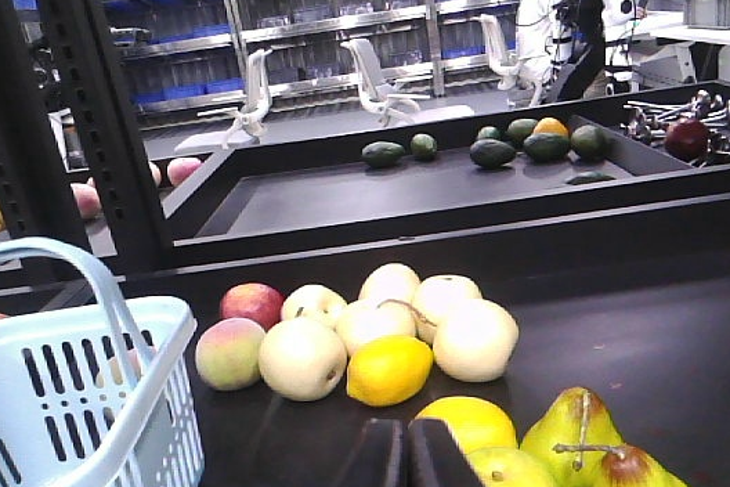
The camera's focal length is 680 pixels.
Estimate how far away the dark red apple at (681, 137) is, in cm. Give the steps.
Physical span ≈ 7.0 cm
Edge pixels: (667, 134), (707, 144)
Apparent span = √((707 − 667)² + (144 − 134)²) = 41 px
Depth = focal length × physical span / apparent span = 680 × 7.0 / 41 = 116.1 cm
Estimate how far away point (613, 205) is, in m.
0.962
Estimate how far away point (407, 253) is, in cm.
87.3
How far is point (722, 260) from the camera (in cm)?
85.2
